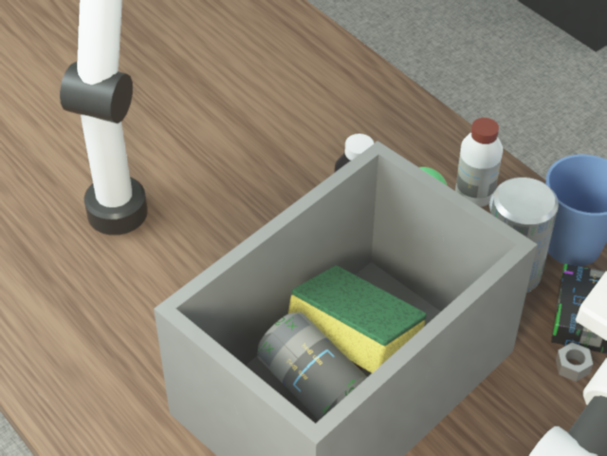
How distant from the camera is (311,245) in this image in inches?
46.23

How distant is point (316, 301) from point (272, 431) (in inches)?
6.52

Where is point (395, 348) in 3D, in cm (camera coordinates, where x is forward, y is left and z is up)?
(110.8, -8.7, -11.3)

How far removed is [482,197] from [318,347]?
1.172 feet

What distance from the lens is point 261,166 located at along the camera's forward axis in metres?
1.404

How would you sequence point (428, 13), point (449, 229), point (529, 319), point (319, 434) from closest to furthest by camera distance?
1. point (319, 434)
2. point (449, 229)
3. point (529, 319)
4. point (428, 13)

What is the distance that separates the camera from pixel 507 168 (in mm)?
1402

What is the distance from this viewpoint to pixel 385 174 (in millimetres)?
1187

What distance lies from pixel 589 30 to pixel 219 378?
6.653 ft

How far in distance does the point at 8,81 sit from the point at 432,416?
2.385 feet

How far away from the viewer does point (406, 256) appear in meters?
1.244

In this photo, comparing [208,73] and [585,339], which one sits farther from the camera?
[208,73]

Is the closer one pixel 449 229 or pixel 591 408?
pixel 591 408

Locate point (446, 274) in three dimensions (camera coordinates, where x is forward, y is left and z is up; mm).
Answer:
(1207, -147, -47)

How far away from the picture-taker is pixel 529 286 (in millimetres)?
1263

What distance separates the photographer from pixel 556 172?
4.185 ft

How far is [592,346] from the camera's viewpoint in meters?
1.217
